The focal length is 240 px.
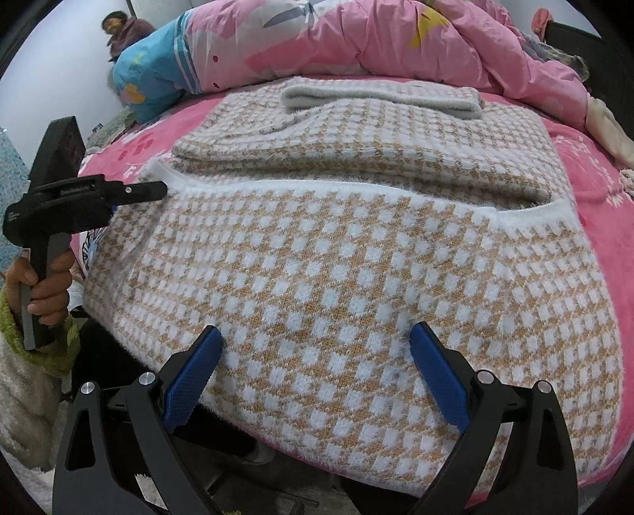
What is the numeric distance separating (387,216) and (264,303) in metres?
0.076

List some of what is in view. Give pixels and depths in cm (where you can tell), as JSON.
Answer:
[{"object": "beige-and-white checked sweater", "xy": [337, 258], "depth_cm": 11.7}, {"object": "bunched pink quilt", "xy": [396, 43]}, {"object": "person", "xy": [118, 31]}]

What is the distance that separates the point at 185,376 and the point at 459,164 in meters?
0.187

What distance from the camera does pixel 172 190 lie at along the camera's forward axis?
0.665 feet

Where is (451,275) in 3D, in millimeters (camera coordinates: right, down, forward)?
(67, 6, 105)

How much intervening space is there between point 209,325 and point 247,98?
0.293 metres

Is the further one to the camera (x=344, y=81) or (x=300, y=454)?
(x=344, y=81)

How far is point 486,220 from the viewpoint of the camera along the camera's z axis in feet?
0.372

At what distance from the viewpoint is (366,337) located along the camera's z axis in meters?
0.100

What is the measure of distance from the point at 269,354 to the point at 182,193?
0.562 ft

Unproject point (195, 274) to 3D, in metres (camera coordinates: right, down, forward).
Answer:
(-0.073, 0.007, 0.139)

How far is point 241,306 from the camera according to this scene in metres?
0.116

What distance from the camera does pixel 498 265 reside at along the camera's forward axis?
102 mm

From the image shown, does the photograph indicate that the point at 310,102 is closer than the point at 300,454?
No

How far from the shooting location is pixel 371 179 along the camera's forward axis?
15.9 cm

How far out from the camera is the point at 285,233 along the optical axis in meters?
0.132

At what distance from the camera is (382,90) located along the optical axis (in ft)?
0.646

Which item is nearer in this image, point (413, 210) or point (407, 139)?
point (413, 210)
